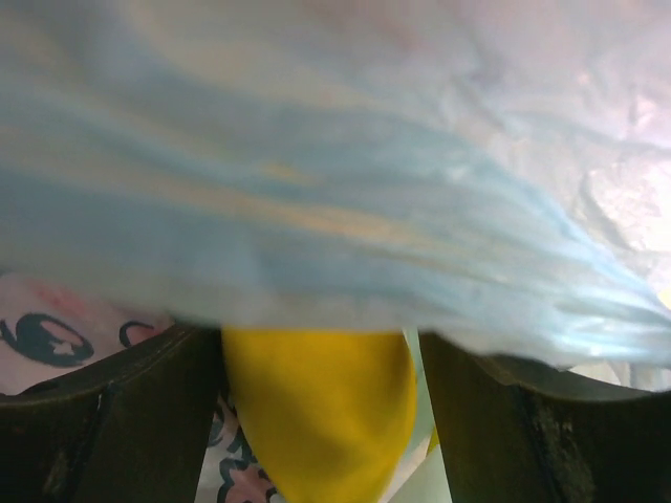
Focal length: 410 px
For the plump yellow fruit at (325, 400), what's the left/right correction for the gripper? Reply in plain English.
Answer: Best guess: 0.2 centimetres to the right.
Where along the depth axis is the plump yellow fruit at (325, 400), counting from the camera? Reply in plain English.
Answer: Maybe 12.8 centimetres.
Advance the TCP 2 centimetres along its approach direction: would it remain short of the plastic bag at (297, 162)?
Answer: Yes.
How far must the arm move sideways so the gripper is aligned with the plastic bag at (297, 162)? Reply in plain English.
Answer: Estimate: 0.9 centimetres to the left.
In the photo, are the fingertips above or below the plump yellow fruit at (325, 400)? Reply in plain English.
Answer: In the photo, the fingertips are above the plump yellow fruit at (325, 400).
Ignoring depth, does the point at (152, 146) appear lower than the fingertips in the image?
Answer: No.
